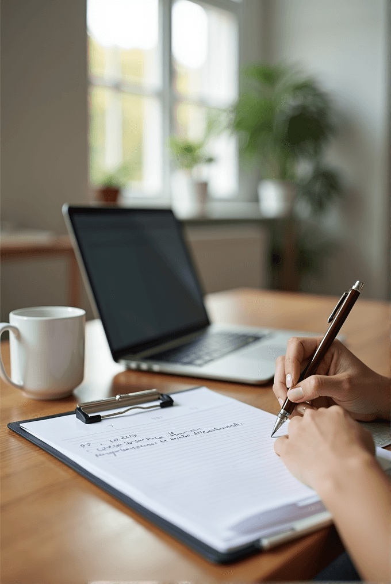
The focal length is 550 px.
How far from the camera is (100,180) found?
3021 mm

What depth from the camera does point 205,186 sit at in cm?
344

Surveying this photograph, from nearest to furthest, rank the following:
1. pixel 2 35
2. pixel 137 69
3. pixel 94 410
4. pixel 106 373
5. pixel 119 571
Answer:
pixel 119 571 < pixel 94 410 < pixel 106 373 < pixel 2 35 < pixel 137 69

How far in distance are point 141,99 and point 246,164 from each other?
0.89 metres

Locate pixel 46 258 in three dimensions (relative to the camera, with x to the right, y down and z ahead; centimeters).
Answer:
(-68, -15, 251)

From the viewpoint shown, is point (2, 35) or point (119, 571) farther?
point (2, 35)

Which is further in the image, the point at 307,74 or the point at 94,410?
the point at 307,74

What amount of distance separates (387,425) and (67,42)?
102 inches

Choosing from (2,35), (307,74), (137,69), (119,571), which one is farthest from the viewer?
(307,74)

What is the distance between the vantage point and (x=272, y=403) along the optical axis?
2.25 ft

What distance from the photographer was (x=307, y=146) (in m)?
3.68

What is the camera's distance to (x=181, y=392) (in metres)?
0.70

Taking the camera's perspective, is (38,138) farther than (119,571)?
Yes

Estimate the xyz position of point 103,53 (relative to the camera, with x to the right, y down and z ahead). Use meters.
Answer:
(-0.52, -1.36, 3.12)

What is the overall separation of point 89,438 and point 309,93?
358 cm

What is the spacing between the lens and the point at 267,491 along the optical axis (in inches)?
17.4

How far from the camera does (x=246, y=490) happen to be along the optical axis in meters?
0.44

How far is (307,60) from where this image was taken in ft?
13.2

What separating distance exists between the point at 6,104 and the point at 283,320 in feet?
5.97

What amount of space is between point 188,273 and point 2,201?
1671 millimetres

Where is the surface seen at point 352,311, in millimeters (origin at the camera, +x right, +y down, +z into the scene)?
(378, 46, 1318)

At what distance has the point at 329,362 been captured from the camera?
0.69 metres

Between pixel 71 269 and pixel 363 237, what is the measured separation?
2489 millimetres
